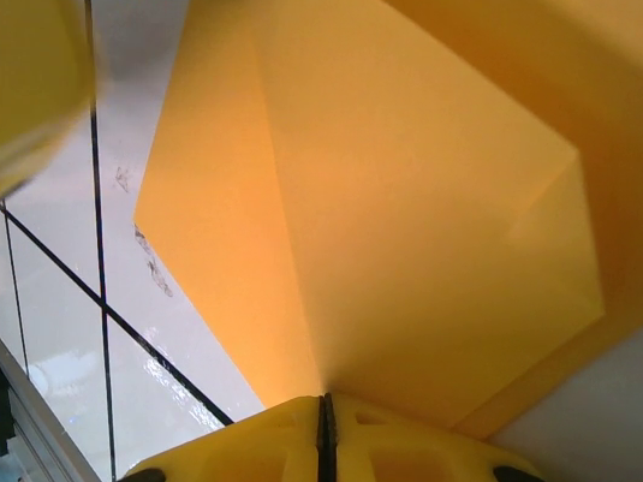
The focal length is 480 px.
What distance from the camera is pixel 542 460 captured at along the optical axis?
0.067 m

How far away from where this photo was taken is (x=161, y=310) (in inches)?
5.30

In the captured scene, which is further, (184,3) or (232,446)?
(184,3)

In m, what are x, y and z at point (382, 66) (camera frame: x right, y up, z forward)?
(0.009, 0.026, 0.070)

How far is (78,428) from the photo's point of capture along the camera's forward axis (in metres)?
0.215

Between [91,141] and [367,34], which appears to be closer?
[367,34]

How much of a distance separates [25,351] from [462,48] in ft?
0.892

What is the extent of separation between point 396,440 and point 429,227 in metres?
0.032

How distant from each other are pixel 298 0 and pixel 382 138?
0.028m

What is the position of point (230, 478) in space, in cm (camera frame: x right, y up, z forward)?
(-1.4, -3.5, 7.0)

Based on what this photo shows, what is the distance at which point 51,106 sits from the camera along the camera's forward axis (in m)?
0.043

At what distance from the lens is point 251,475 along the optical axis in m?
0.071

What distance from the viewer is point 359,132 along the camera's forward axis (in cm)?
7.5

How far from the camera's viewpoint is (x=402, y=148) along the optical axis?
71mm

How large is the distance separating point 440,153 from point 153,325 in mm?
106

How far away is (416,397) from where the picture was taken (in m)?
0.079

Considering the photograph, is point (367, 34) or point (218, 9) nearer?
point (367, 34)

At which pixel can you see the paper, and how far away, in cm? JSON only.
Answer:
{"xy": [415, 190], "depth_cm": 7.1}
